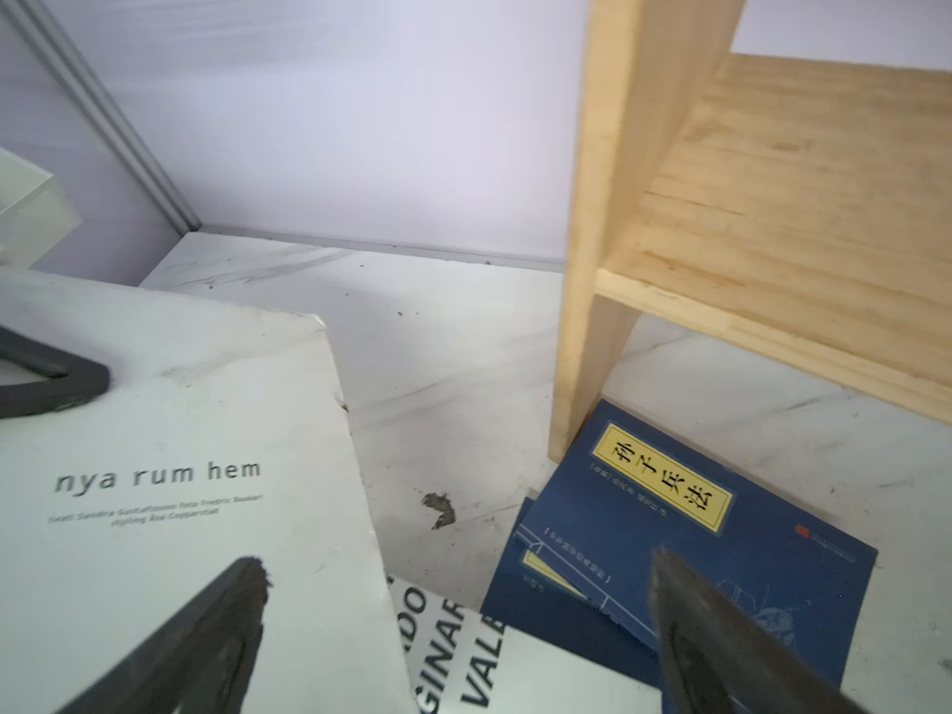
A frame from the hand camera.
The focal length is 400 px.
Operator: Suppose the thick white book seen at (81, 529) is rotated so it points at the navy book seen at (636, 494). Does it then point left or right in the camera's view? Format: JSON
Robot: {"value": "right"}
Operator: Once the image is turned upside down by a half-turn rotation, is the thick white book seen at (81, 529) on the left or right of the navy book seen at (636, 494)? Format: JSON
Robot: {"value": "right"}
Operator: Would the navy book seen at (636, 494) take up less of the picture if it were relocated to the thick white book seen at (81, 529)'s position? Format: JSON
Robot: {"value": "no"}
